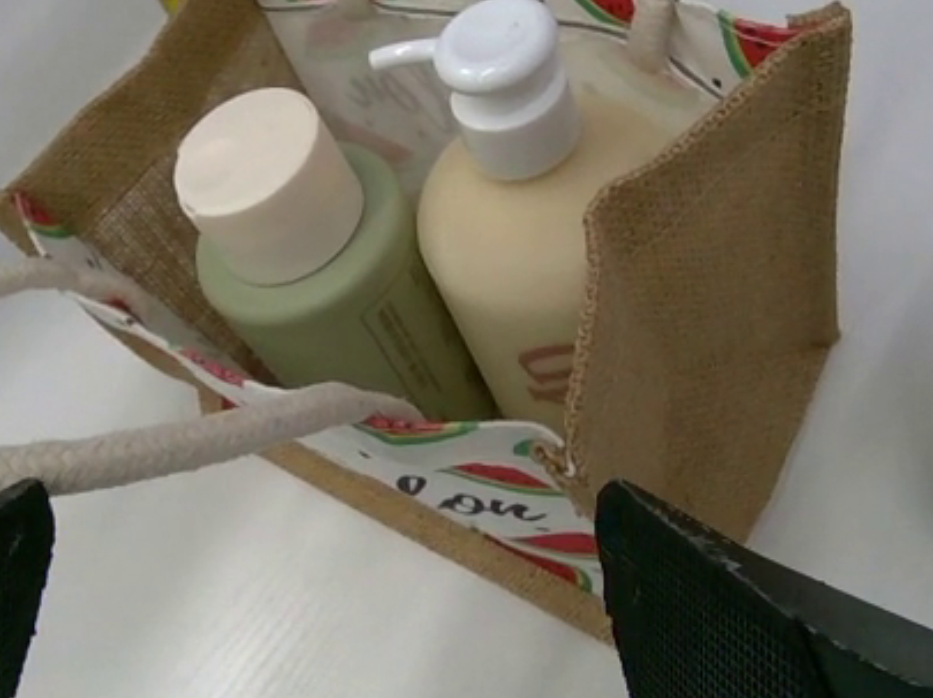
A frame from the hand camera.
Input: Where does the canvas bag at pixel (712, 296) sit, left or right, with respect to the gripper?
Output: right
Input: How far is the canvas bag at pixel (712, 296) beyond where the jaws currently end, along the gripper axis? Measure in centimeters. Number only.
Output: 9.5
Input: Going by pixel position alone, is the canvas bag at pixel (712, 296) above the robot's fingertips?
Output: yes
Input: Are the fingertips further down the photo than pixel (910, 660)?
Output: no
